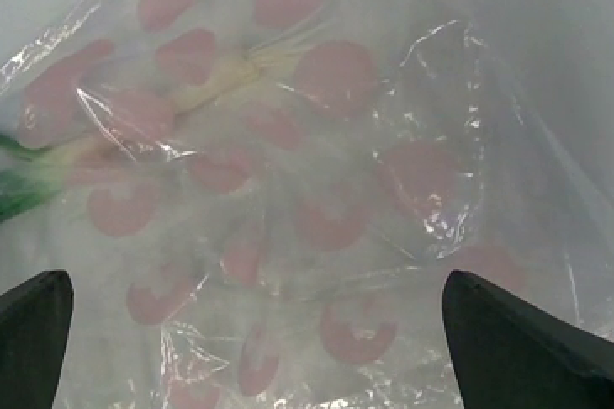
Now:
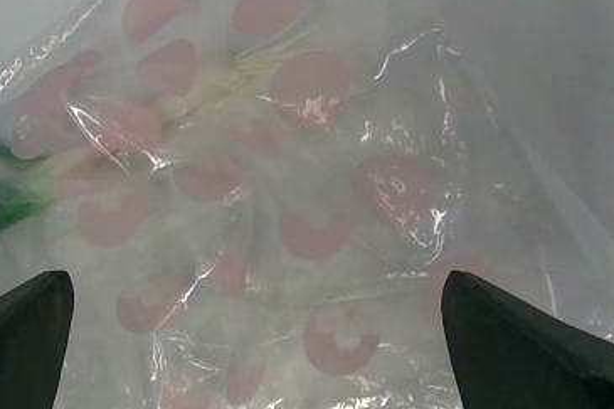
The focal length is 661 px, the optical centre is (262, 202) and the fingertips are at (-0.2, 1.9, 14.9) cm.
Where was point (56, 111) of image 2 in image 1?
[66, 101]
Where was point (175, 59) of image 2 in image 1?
[193, 49]
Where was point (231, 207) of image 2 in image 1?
[244, 198]
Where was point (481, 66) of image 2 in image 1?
[504, 57]
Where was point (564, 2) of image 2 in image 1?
out of view
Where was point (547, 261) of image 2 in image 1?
[569, 252]
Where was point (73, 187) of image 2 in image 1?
[82, 177]
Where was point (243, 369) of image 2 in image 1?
[255, 361]
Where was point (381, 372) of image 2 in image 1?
[398, 363]
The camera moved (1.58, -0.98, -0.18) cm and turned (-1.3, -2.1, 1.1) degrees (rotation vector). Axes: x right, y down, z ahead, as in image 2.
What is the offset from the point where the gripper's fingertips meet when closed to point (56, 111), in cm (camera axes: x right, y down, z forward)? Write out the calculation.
Same point in image 1: (66, 101)
Lens distortion: small
Without the rotation = (66, 101) rotated by (1.3, 2.1, -1.1) degrees = (89, 90)
Disparity in x = 89 - 56 = 33 px
Pixels from centre = 89 - 262 = -173 px
Depth = (focal length · move right - pixels from centre · move ahead) / disparity = (661 · 1.58 - (-173) · (-0.18)) / 33 = (1044.38 - 31.14) / 33 = 1013.24 / 33 = 30.7 cm
Right of the camera = (x - centre x) · depth / focal length = (56 - 262) · 30.7 / 661 = -9.6 cm
Down from the camera = (y - centre y) · depth / focal length = (111 - 202) · 30.7 / 661 = -4.2 cm
From the fingertips = (right, down, depth) - fingertips = (-9.6, -4.2, 30.7) - (-0.2, 1.9, 14.9) = (-9.4, -6.1, 15.8) cm
Between the fingers? no
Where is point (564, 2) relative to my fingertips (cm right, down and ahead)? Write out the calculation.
Same point in image 1: out of view, so can't triangulate
Depth by eye ≈ 22.2 cm
Right of the camera = (x - centre x) · depth / focal length = (564 - 262) · 22.2 / 661 = 10.1 cm
Down from the camera = (y - centre y) · depth / focal length = (2 - 202) · 22.2 / 661 = -6.7 cm
From the fingertips = (right, down, depth) - fingertips = (10.1, -6.7, 22.2) - (-0.2, 1.9, 14.9) = (10.3, -8.6, 7.3) cm
Between the fingers? no
